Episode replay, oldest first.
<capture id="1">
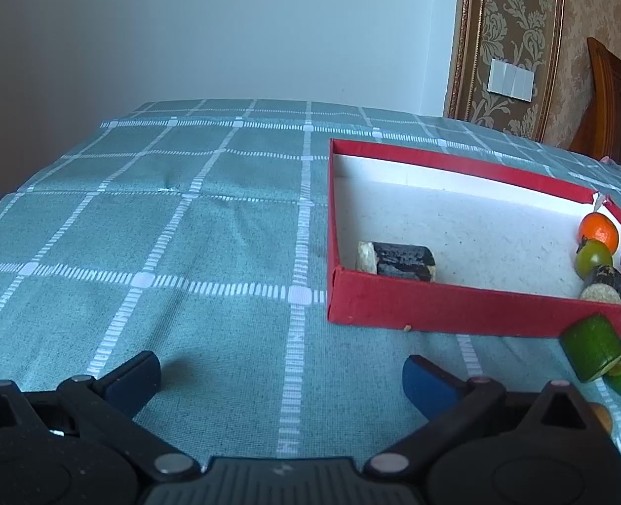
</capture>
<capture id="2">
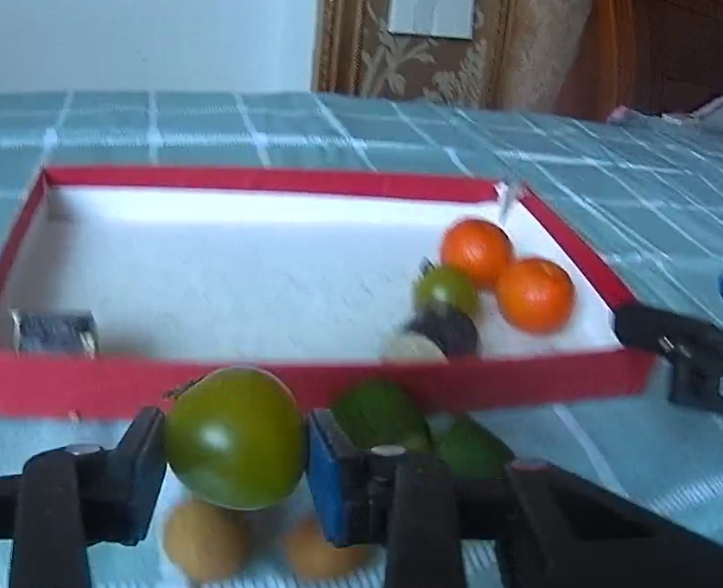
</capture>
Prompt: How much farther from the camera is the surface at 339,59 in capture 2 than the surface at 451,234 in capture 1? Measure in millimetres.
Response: 669 millimetres

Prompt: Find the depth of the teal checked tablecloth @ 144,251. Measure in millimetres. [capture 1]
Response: 219 millimetres

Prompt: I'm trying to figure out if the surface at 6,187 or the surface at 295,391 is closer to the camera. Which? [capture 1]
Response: The surface at 295,391

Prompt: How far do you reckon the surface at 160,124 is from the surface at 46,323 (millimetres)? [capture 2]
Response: 384 millimetres

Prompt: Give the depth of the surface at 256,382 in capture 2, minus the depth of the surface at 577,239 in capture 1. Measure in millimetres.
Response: -145 millimetres

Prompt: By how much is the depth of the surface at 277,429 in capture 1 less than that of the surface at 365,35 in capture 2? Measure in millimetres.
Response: 807 millimetres

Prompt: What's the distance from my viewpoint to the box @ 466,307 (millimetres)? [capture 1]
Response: 168 millimetres

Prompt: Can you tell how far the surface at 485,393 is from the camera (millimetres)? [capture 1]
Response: 87 millimetres

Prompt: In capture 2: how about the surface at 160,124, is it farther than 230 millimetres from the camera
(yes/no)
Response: Yes

